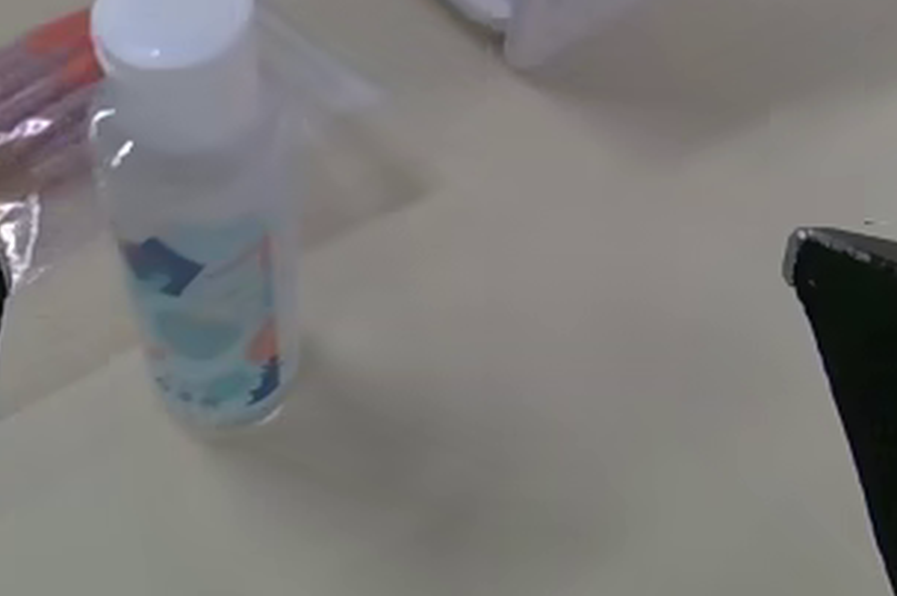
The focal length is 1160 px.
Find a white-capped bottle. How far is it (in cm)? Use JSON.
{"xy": [196, 175], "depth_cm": 16.4}
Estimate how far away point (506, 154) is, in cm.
26.8
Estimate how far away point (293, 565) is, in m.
0.21
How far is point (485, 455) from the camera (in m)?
0.22
